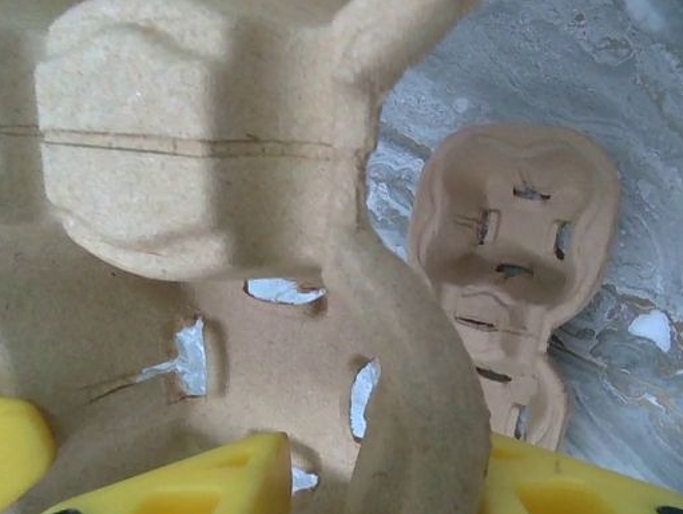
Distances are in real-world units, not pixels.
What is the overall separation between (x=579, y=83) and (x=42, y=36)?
0.973 feet

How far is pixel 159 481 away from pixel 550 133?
243 millimetres

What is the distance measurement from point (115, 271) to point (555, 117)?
0.915 feet

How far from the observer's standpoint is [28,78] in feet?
0.282

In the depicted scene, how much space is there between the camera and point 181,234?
0.069 meters

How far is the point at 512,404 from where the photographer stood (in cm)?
29.5

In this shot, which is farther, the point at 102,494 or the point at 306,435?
the point at 306,435

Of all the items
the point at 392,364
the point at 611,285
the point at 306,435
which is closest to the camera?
the point at 392,364

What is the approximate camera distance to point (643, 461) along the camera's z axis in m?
0.266

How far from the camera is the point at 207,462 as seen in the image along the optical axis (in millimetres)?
79

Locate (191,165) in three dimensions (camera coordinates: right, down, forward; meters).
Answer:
(-0.018, -0.011, 0.065)

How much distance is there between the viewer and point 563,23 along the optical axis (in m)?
0.312

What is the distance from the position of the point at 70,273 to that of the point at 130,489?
5.2cm

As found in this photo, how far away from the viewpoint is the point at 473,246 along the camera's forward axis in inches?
12.61

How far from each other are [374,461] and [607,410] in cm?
25.8

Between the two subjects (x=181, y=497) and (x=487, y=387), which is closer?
(x=181, y=497)

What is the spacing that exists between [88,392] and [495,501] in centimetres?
8.7

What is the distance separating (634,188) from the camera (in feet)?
0.923

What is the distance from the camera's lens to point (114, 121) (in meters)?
0.070

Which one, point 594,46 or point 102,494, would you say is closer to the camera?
point 102,494

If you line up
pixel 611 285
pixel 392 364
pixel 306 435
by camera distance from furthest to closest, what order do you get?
pixel 611 285
pixel 306 435
pixel 392 364

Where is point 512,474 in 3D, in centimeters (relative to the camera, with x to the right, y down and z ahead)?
(2.4, 3.0, 7.2)

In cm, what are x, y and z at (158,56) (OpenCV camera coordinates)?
(-2.2, -2.4, 6.4)
